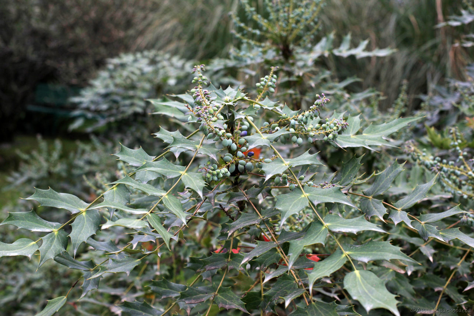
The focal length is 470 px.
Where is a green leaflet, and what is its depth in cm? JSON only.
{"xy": [370, 133], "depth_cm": 62.4}
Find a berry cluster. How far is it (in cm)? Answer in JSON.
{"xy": [307, 125], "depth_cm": 56.8}
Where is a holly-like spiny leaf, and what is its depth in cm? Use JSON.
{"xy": [376, 252], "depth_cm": 46.4}
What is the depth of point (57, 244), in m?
0.511
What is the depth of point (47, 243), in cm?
50.8
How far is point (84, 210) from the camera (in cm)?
52.1
